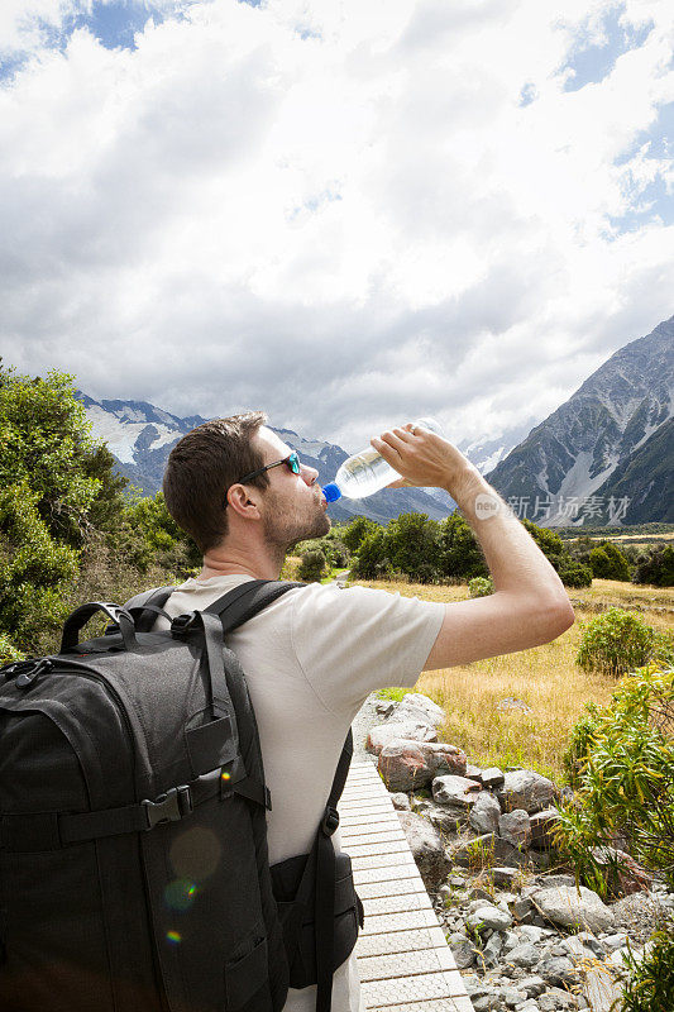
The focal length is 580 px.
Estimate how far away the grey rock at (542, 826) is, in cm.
510.2
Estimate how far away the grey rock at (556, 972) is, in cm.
340.0
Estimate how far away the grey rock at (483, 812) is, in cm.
525.8
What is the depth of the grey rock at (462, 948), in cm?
376.4
